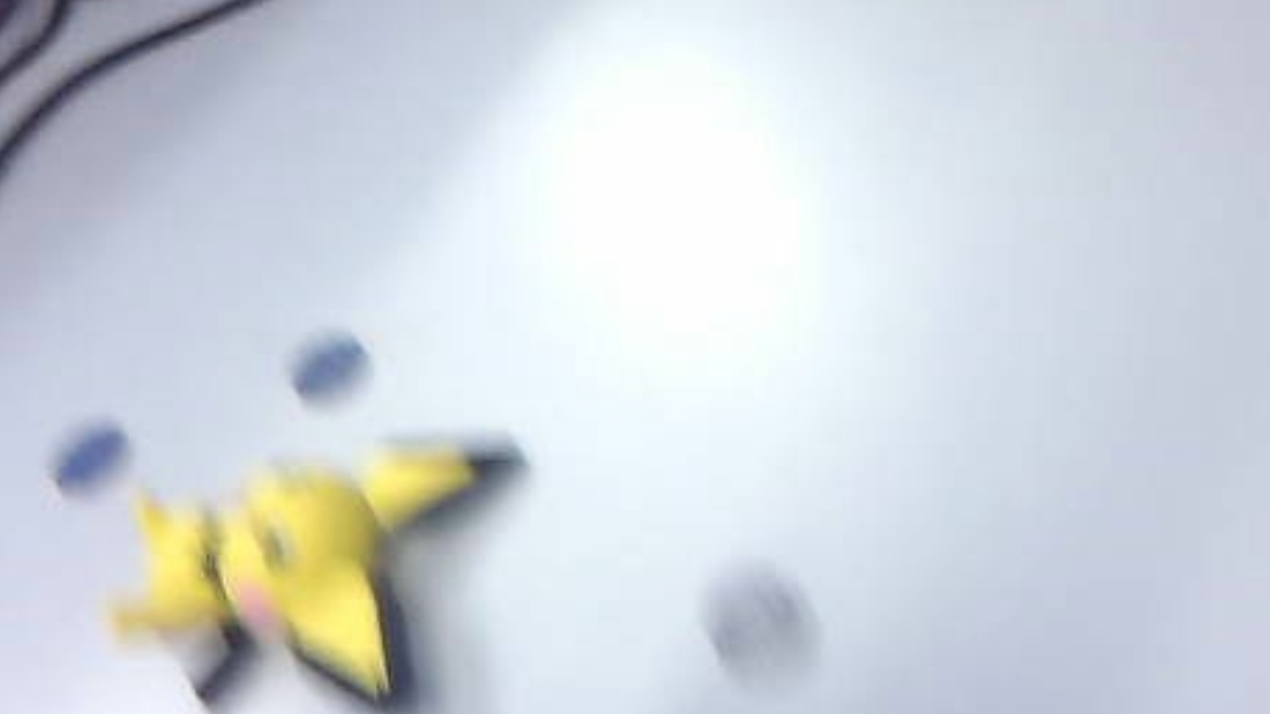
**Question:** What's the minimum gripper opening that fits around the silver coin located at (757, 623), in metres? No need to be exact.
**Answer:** Around 0.02 meters.

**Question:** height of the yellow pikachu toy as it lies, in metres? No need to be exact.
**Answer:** Around 0.03 meters.

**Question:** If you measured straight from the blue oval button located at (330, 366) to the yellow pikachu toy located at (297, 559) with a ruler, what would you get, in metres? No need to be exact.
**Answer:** Around 0.07 meters.

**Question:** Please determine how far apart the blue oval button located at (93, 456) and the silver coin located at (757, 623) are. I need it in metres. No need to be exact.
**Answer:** Around 0.17 meters.

